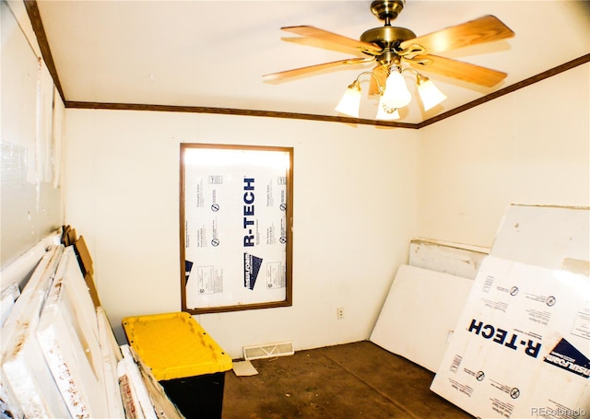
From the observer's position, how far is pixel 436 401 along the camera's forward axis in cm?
270

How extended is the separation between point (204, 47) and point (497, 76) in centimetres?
150

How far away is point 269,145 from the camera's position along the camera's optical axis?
11.4ft

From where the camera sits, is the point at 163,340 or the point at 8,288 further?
the point at 163,340

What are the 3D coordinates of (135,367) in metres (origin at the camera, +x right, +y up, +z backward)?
(-0.73, -0.73, -1.71)

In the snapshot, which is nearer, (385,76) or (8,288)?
(8,288)

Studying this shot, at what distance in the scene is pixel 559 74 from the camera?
250cm

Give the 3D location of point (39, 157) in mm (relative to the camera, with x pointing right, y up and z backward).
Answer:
(-1223, 247, -1781)

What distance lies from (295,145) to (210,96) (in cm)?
96

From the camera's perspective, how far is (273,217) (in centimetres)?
352

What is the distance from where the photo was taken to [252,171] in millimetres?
3443

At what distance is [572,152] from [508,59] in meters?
0.78

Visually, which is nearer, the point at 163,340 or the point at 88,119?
the point at 163,340

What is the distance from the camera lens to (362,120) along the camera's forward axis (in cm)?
373

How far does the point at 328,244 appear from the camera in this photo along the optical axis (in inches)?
145

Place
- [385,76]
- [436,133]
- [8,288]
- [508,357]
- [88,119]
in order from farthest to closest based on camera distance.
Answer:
1. [436,133]
2. [88,119]
3. [508,357]
4. [385,76]
5. [8,288]

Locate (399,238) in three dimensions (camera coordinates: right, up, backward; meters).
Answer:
(1.11, -0.30, -3.95)

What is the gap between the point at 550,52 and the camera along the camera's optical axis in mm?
2225

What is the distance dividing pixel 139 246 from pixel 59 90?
131 centimetres

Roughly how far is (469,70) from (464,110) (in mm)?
1835

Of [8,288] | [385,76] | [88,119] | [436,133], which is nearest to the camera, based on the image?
[8,288]

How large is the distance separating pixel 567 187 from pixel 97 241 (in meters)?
3.53

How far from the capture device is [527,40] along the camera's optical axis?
6.72ft
